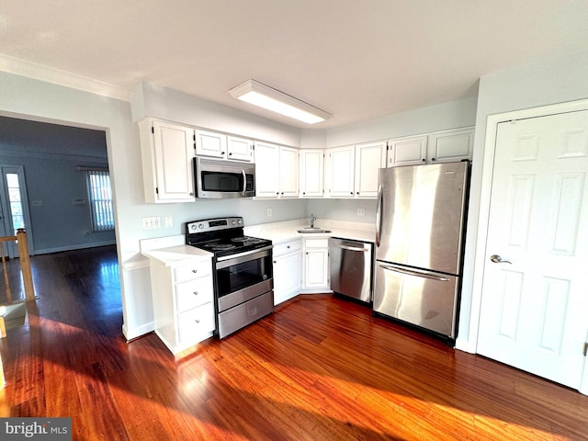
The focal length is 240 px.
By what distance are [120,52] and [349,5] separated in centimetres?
160

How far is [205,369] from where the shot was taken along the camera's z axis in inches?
82.3

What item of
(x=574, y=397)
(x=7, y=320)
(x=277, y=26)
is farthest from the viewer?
(x=7, y=320)

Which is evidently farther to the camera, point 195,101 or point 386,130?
point 386,130

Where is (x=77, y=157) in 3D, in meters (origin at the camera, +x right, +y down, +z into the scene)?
(-5.77, -1.68, 6.43)

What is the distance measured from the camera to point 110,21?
4.58ft

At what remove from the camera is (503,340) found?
214 cm

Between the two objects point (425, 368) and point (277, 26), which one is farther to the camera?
point (425, 368)

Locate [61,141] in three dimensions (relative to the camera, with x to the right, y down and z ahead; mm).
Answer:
(-4683, -1580, 4852)

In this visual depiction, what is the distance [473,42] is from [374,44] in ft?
2.15

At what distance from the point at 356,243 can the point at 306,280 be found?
37.6 inches

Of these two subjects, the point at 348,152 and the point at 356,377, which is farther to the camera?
the point at 348,152

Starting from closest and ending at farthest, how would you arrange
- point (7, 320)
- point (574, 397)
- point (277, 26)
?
point (277, 26), point (574, 397), point (7, 320)

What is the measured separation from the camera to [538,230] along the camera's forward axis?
193cm

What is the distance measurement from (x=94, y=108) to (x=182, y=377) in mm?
2493

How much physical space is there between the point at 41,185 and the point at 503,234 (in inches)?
355

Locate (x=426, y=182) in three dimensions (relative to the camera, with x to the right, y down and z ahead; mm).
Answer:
(1333, -383, 2422)

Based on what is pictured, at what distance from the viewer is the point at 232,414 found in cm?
167

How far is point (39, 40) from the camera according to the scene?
5.18 ft

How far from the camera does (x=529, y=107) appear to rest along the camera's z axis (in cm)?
189

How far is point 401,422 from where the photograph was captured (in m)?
1.61

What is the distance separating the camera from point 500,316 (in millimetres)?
2137

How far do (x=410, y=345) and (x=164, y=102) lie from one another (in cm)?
337
